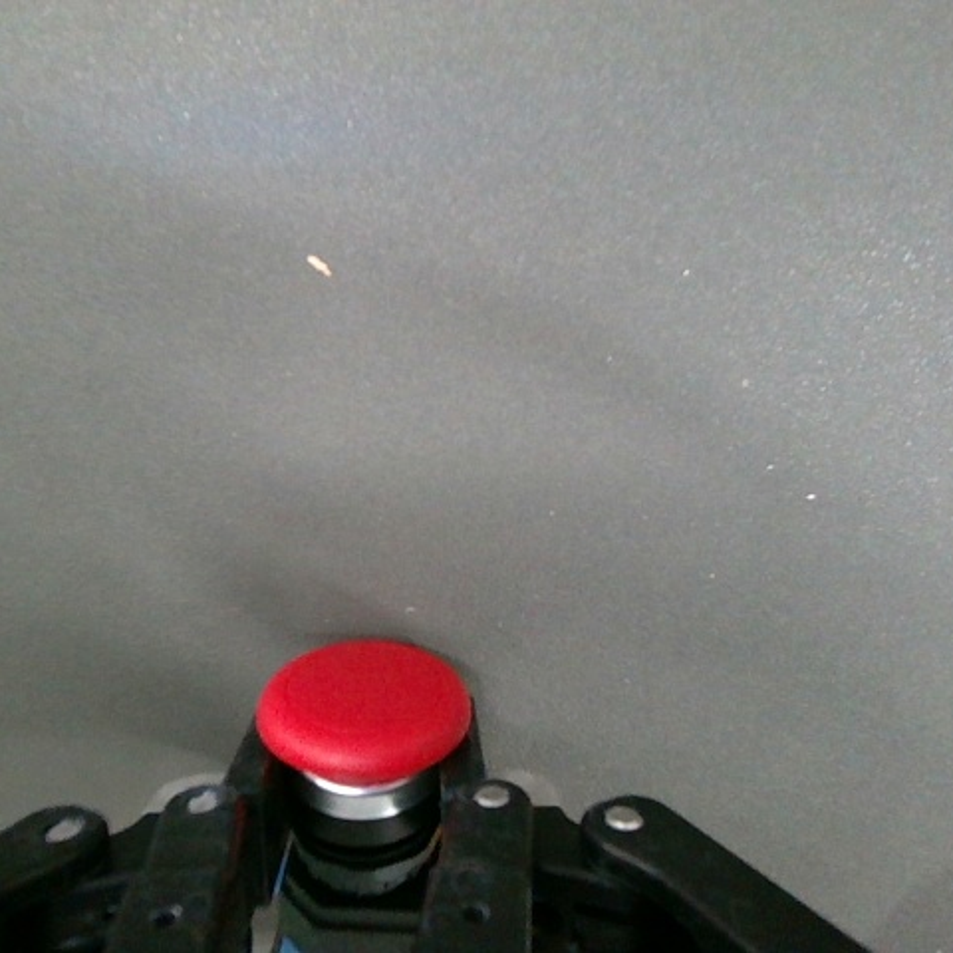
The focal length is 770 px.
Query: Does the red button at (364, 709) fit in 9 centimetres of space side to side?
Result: Yes.
